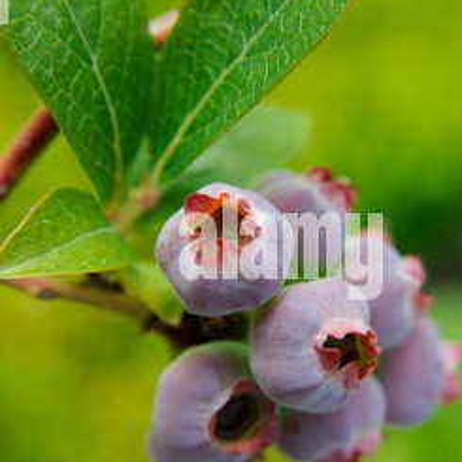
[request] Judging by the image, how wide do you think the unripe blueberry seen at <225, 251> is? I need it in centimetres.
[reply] 1.3 centimeters
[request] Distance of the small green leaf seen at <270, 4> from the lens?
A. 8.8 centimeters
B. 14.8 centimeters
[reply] B
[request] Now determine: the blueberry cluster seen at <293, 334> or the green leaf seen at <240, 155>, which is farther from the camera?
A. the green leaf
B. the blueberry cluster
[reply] A
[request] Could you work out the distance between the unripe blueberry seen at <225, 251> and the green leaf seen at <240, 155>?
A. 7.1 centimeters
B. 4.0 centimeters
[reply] B
